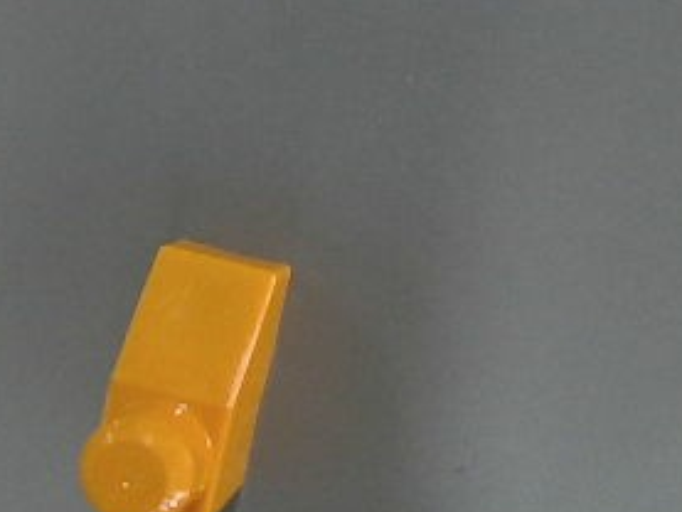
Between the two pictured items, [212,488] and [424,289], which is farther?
[424,289]

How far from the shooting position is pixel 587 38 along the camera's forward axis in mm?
292

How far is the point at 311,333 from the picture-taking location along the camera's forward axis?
31.1cm

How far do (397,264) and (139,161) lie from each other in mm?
75

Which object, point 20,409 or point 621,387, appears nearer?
point 621,387

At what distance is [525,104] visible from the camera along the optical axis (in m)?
0.296

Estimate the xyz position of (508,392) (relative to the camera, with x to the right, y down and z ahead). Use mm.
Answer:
(45, 37, 304)

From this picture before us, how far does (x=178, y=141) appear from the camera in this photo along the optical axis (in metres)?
0.311

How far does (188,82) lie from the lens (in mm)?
309

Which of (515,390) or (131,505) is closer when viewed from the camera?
(131,505)

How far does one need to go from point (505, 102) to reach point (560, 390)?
0.078 meters

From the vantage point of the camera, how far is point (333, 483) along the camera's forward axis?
0.314 metres

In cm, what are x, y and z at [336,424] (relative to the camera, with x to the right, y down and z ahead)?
(-0.1, 4.6, 31.2)

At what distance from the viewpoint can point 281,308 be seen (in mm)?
308

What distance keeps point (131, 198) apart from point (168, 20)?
48 millimetres

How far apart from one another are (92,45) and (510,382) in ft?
0.472

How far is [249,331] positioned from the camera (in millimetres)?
286

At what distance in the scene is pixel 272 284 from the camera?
0.291 m

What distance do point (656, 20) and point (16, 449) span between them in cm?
21.0

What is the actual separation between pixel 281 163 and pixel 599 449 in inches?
4.52

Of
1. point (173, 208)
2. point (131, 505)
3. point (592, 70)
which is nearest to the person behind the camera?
point (131, 505)

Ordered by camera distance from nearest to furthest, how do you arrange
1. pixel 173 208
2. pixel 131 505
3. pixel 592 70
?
pixel 131 505 → pixel 592 70 → pixel 173 208

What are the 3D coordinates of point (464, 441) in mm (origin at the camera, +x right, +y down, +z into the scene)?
(33, 51, 307)
